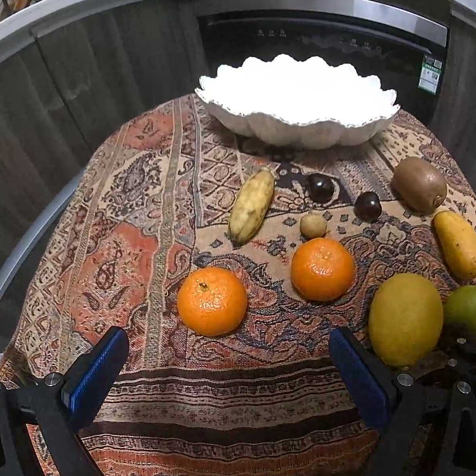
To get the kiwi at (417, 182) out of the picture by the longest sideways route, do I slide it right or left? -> Left.
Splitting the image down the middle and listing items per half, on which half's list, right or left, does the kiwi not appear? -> Left.
